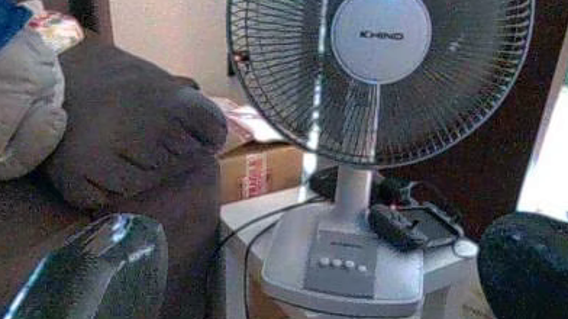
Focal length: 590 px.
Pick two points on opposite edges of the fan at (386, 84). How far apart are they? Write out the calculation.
True size ≈ 31.6 cm
Edge pixels: (242, 84), (512, 84)
Size in the image = 512 - 242 = 270 px
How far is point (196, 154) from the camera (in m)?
0.905
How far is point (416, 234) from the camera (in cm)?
87.5
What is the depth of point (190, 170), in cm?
93.1
